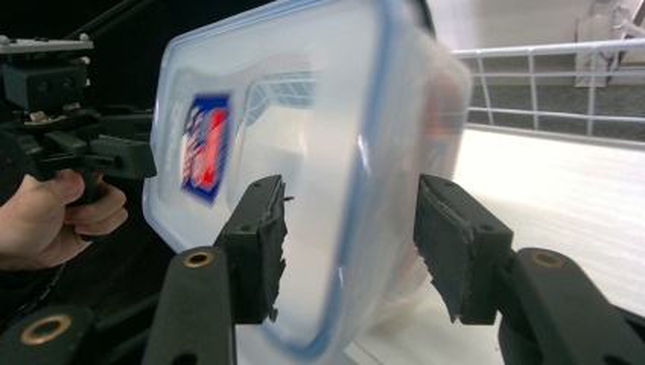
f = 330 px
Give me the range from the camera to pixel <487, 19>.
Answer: 147.5 centimetres
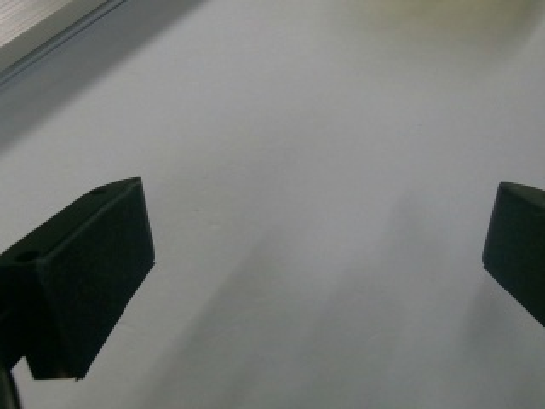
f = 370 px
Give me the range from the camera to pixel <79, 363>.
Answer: 7.1 centimetres
